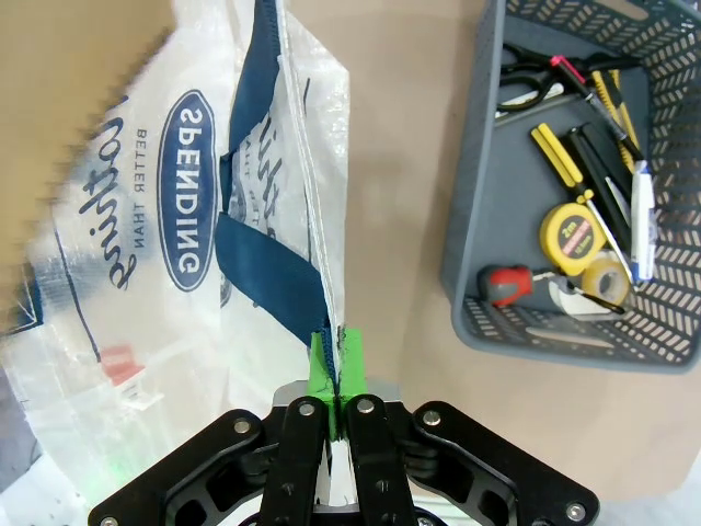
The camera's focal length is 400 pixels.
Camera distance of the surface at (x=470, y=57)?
Somewhere near 331 mm.
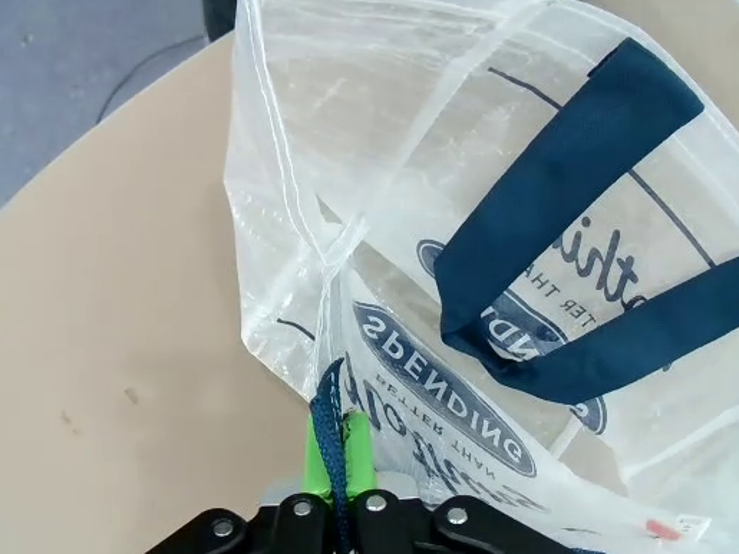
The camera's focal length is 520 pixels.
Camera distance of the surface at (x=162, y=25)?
Somewhere near 1309 mm.
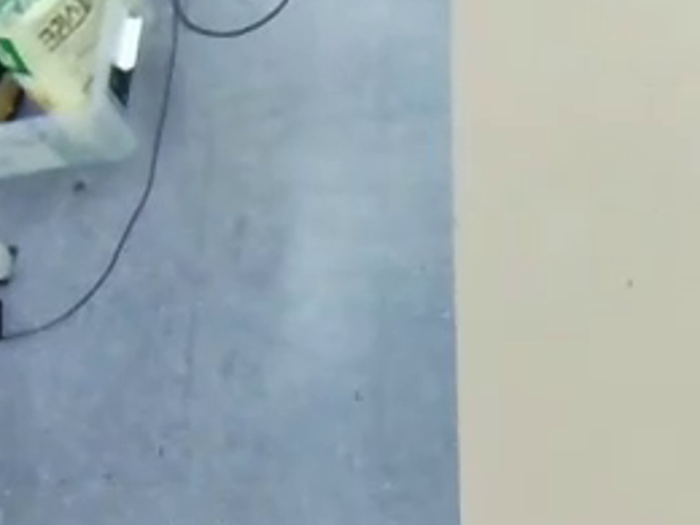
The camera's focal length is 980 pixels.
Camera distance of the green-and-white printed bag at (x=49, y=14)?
Somewhere near 1510 mm.
